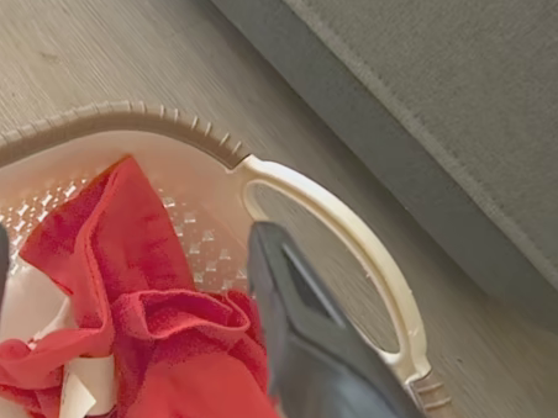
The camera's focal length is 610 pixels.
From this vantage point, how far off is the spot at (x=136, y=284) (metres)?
Around 0.275 metres
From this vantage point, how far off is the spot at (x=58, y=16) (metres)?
Around 0.438 metres
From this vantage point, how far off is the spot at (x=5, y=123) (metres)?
Around 0.383 metres
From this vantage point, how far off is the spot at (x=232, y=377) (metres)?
Around 0.261 metres
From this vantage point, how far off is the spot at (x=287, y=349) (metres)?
Around 0.082 metres
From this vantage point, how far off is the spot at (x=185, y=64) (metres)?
Around 0.478 metres
